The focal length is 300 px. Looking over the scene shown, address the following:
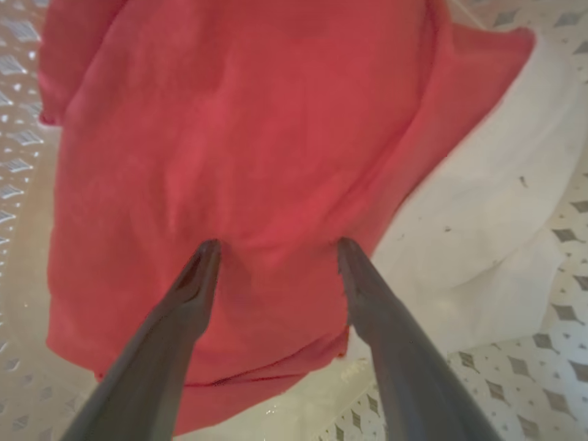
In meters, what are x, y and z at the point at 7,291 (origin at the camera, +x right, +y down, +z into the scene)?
(-0.142, 0.035, 0.142)

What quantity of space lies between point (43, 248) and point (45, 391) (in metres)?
0.09

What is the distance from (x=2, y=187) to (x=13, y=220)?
0.059ft

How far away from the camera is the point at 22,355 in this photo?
154mm

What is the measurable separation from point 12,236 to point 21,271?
2.2cm

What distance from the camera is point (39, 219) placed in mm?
134

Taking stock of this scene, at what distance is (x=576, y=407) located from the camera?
0.301 feet

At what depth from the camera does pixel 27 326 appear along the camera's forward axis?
6.00 inches

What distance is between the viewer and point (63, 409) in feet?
0.54

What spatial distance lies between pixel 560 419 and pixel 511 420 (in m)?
0.02

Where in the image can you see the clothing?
(242, 123)

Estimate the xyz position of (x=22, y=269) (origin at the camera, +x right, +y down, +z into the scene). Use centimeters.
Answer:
(-13.2, 2.4, 14.0)

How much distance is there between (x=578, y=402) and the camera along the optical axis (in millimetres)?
92

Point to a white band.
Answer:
(481,233)

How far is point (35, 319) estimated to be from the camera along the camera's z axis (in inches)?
6.02

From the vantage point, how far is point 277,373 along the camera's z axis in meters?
0.14
